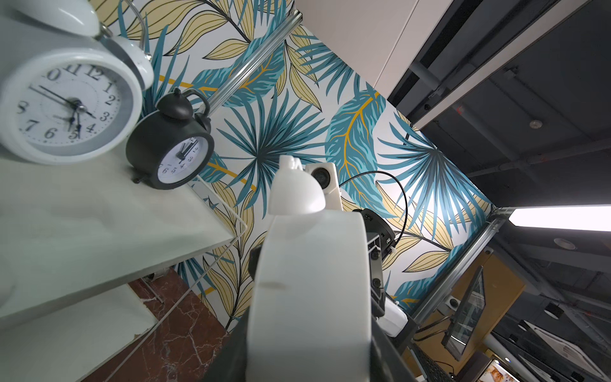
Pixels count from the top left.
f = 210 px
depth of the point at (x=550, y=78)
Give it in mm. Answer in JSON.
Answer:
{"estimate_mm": 2063}
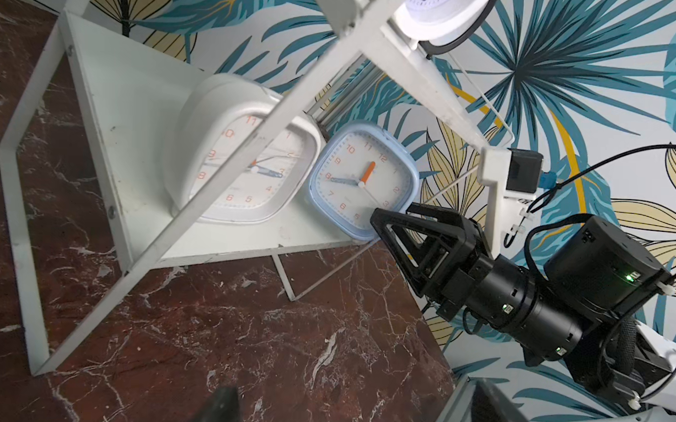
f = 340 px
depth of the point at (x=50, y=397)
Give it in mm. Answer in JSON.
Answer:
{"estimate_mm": 269}
